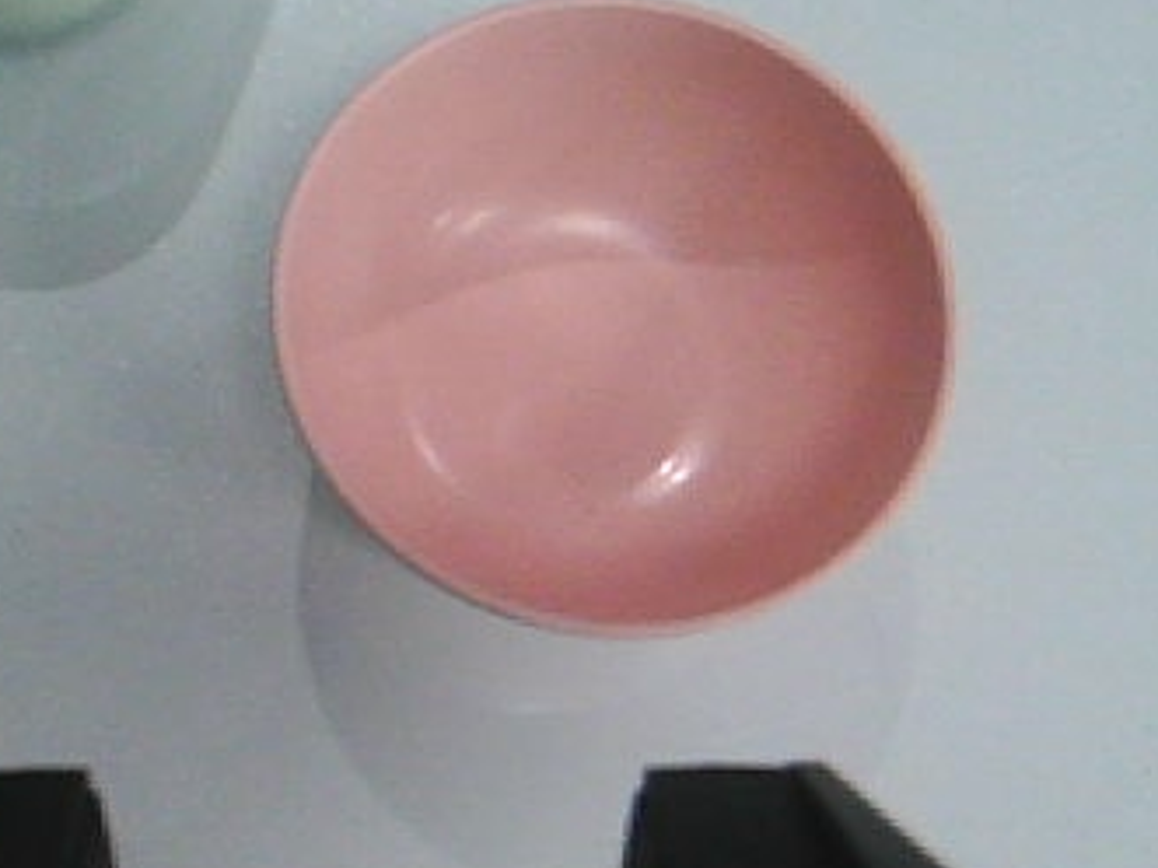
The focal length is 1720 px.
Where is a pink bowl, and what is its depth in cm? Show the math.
Position in the image: (613, 334)
Endpoints: (308, 442), (912, 182)
Span in pixels = sqrt((912 - 308)^2 + (442 - 182)^2) = 658 px
Real span ≈ 13.2 cm
Depth = focal length * real span / span in pixels = 1720 * 13.2 / 658 = 34.5 cm
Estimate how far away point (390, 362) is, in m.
0.379
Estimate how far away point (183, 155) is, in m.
0.408
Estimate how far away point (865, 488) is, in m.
0.332
